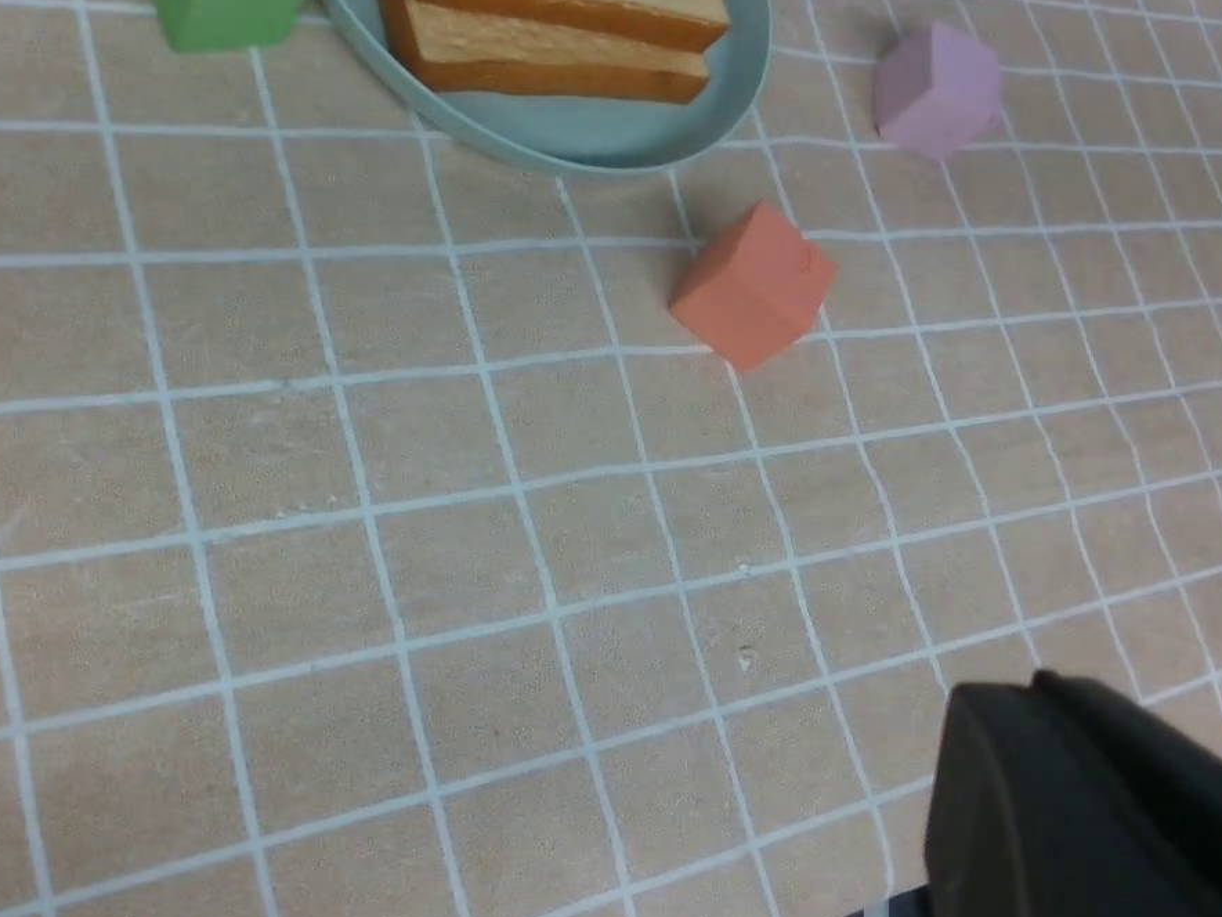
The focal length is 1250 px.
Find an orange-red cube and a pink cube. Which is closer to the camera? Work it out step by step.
Orange-red cube: at (751, 292), depth ≈ 39.7 cm
Pink cube: at (936, 98), depth ≈ 48.0 cm
Comparison: 39.7 < 48.0
Closer: orange-red cube
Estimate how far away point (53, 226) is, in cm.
32.8
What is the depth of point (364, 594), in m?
0.34
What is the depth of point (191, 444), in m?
0.33
